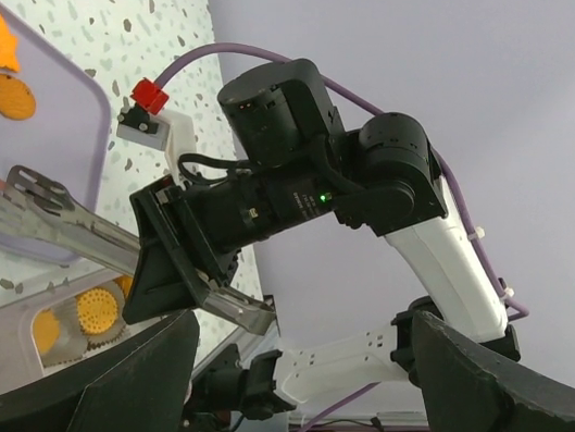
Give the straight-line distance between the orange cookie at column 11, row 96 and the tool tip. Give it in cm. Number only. 40.8
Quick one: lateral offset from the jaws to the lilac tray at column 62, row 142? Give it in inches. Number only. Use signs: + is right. -10.7
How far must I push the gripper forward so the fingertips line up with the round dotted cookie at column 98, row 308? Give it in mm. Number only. 172
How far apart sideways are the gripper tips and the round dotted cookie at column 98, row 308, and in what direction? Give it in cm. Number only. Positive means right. -23.5
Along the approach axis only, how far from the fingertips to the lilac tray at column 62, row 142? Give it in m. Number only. 0.302
